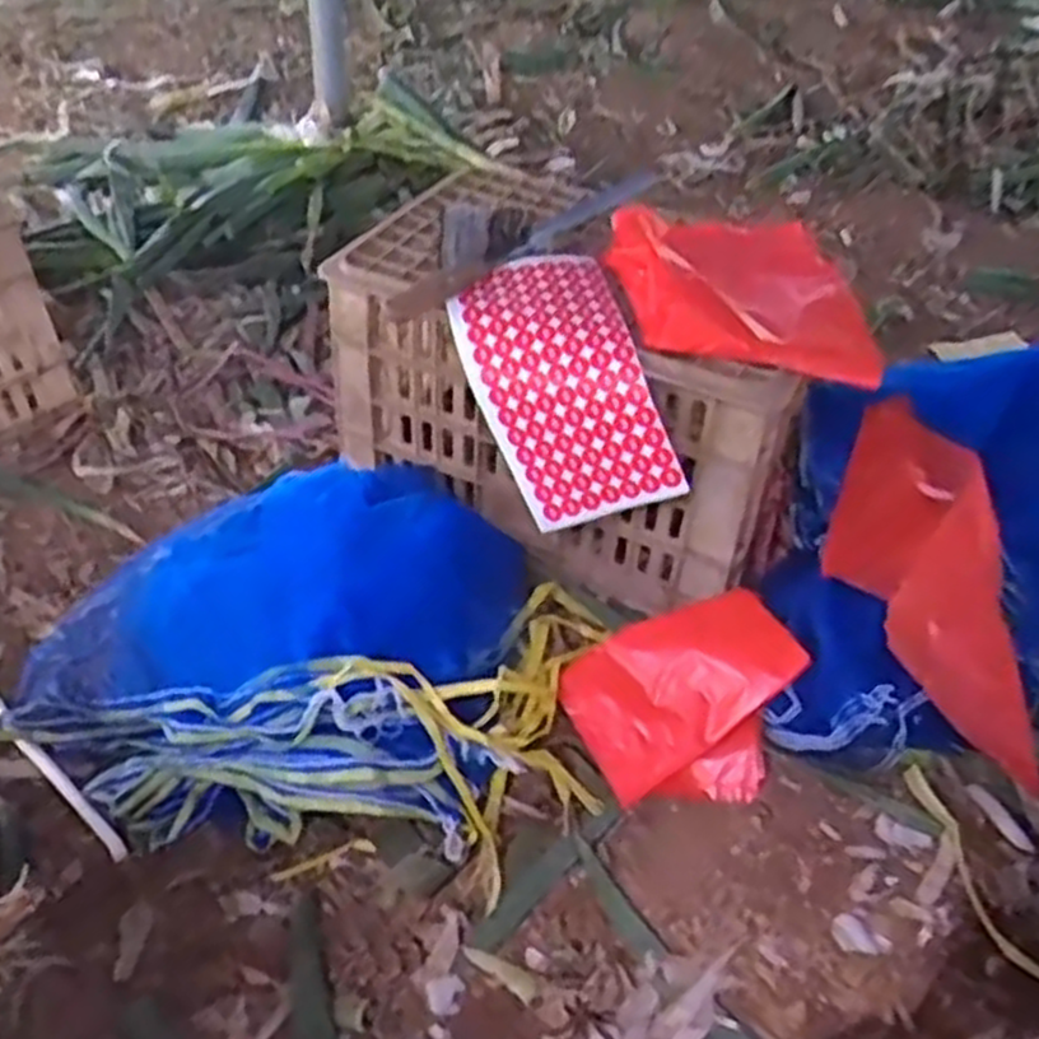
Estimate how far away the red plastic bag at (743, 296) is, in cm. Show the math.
Edge pixels: (604, 262), (861, 308)
Physical size ≈ 26.3 cm
Size in pixels = √((861 − 604)² + (308 − 262)²) = 261 px
Focal length ≈ 970 px
Distance from the camera = focal length × physical size / size in pixels = 970 × 26.3 / 261 = 97.7 cm
